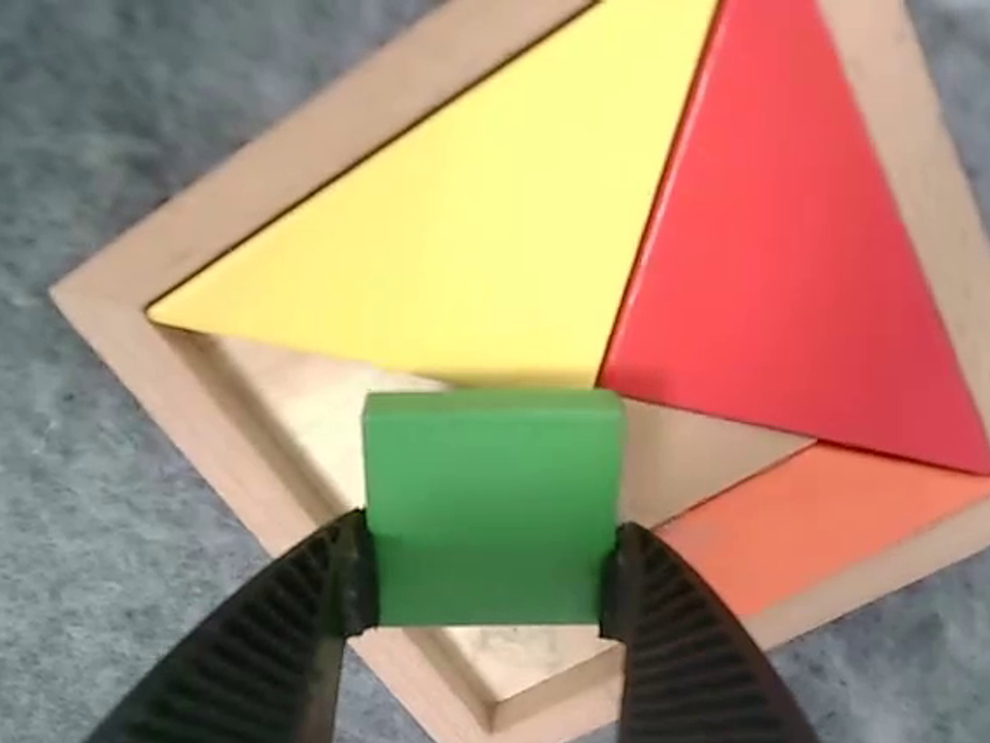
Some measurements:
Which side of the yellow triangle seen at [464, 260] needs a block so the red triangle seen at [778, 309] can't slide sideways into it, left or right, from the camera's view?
right
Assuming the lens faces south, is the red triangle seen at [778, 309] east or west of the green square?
west
